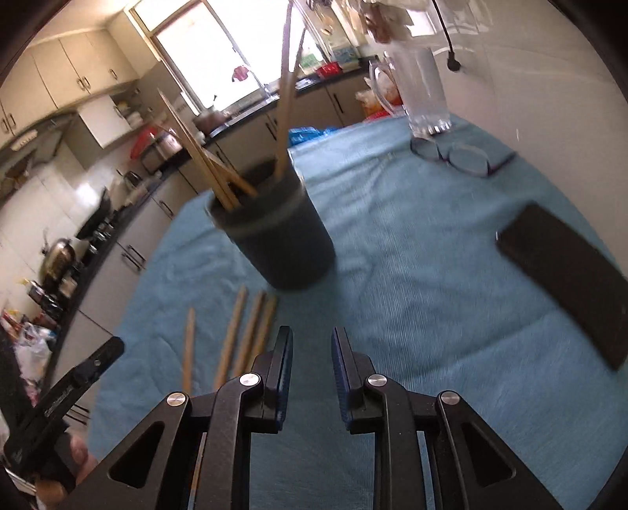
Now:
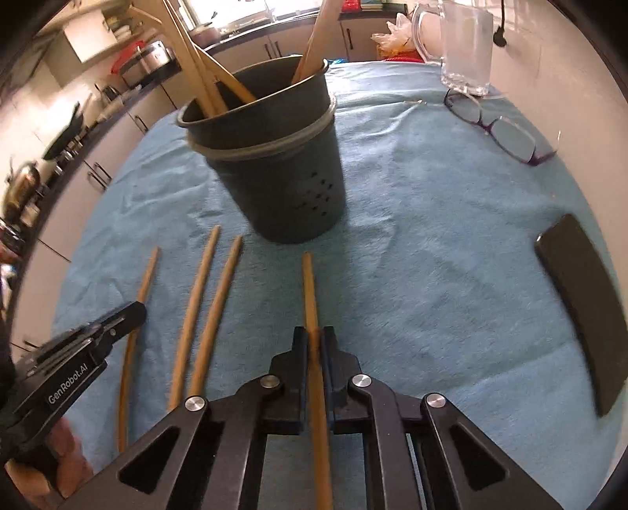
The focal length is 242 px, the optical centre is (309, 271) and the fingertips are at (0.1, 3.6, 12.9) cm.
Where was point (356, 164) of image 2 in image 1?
[341, 223]
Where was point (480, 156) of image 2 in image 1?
[443, 185]
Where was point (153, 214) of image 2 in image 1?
[193, 284]
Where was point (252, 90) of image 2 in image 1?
[254, 185]
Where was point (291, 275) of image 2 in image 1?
[299, 312]
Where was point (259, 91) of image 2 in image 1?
[259, 185]
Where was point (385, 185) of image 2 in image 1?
[363, 234]
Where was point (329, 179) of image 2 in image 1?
[315, 238]
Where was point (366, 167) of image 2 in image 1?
[349, 224]
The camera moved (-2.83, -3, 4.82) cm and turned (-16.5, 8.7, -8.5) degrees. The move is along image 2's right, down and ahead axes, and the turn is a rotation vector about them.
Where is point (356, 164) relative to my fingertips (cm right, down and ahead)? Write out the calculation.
Match in image 1: (341, 223)
Lens distortion: too large to triangulate
Depth by eye ≈ 18.3 cm
Right of the camera ≈ 3.9 cm
Down from the camera ≈ -8.8 cm
Offset = (right, down, depth) - fingertips = (3.9, -8.8, 18.3) - (0.1, 3.6, 12.9) = (3.8, -12.4, 5.4) cm
If I closed now, would that point be between the fingertips? no
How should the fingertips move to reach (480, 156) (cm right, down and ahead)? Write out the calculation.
Match in image 1: (443, 185)
Lens distortion: too large to triangulate
Depth by eye ≈ 16.2 cm
Right of the camera ≈ 15.7 cm
Down from the camera ≈ -10.6 cm
Offset = (right, down, depth) - fingertips = (15.7, -10.6, 16.2) - (0.1, 3.6, 12.9) = (15.6, -14.2, 3.3) cm
If I closed now, would that point be between the fingertips? no
